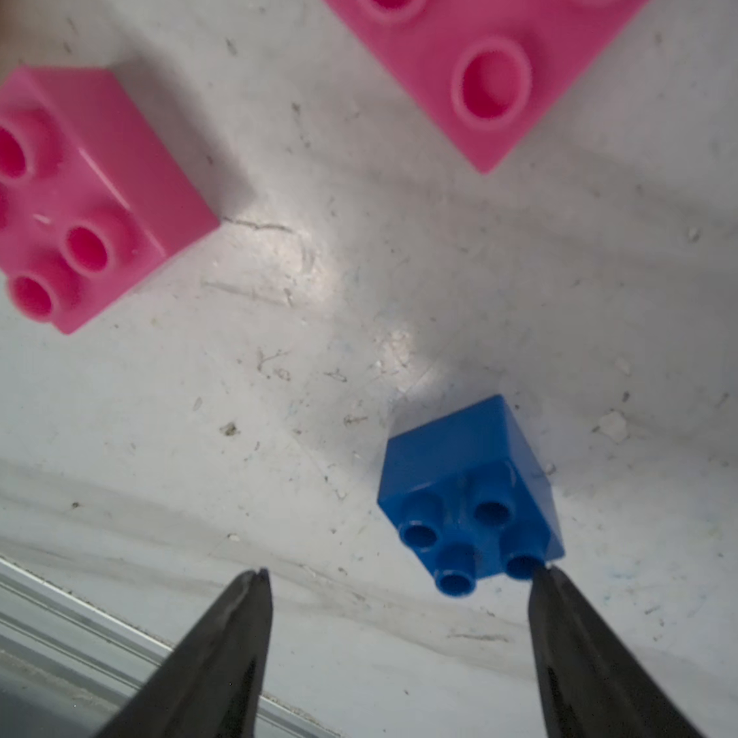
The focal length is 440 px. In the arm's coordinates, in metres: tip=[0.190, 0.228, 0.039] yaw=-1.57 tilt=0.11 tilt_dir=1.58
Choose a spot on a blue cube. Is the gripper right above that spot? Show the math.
Blue cube: at (469, 490)
Where the gripper would land: (411, 496)
Gap right in the picture ≈ 0.013 m
Gap up in the picture ≈ 0.025 m
Picture right, in the arm's axes = (cos(yaw), sin(yaw)) = (cos(-1.57), sin(-1.57)) = (0.001, -1.000)
Picture up, in the arm's axes = (-sin(yaw), cos(yaw)) = (1.000, 0.001)
Move = gap right × picture right + gap up × picture up = 0.013 × (0.001, -1.000) + 0.025 × (1.000, 0.001) = (0.025, -0.013) m
New position = tip + move = (0.190, 0.228) + (0.025, -0.013) = (0.215, 0.215) m
Length of the move = √(0.025² + (-0.013)²) = 0.028 m
Lined up (within 0.02 m)? 0.028 ≥ 0.02, so no
